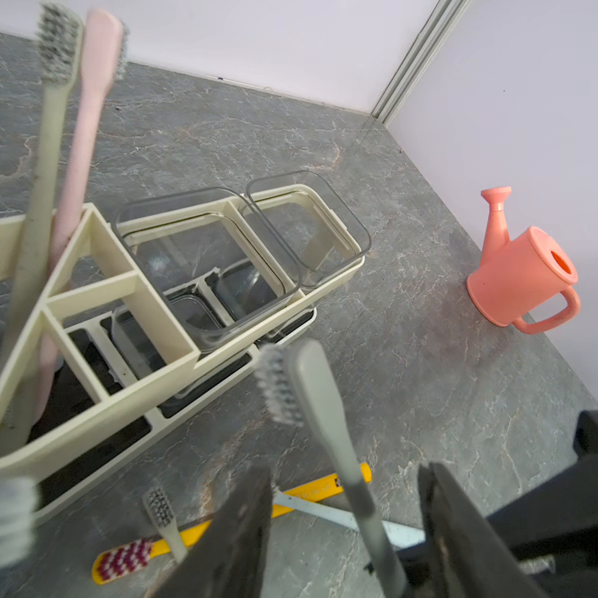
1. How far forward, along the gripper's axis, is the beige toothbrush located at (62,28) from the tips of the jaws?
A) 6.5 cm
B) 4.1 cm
A) 6.5 cm
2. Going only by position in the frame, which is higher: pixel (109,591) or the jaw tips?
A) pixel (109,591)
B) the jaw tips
B) the jaw tips
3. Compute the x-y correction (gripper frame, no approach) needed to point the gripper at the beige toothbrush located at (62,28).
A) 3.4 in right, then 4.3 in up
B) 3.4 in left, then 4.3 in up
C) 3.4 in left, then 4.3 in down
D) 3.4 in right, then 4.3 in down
B) 3.4 in left, then 4.3 in up
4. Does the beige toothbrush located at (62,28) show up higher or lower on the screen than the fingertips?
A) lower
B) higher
B) higher
